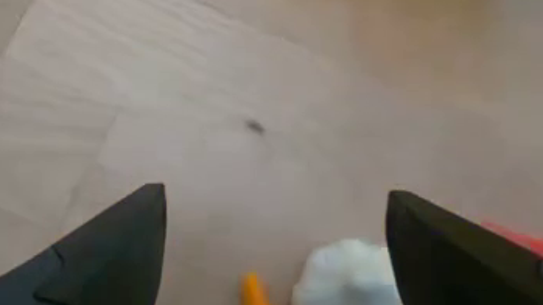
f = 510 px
Does the camera see point <358, 245> at a greater distance than point <506, 22>? Yes or no?
No
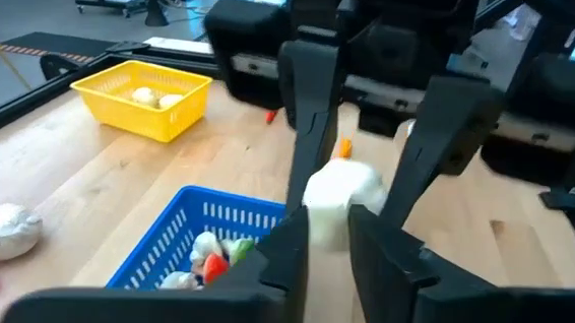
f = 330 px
Does the camera see point <226, 222> at a greater distance than point <572, 69>? Yes or no?
Yes
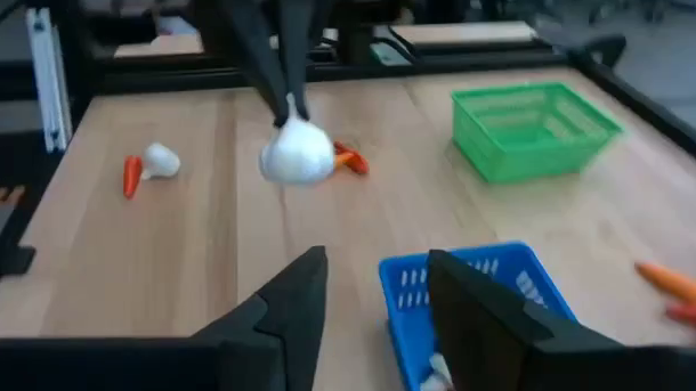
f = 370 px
Does the camera see point <123, 177> at a greater distance than point <286, 293>? Yes or no?
Yes
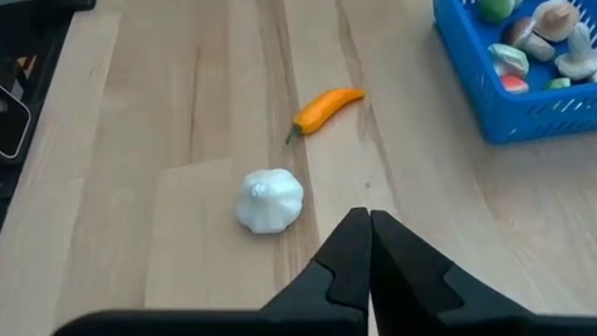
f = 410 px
Does the camera see point <527, 243> at a greater distance than point <174, 19>? Yes or no?
No
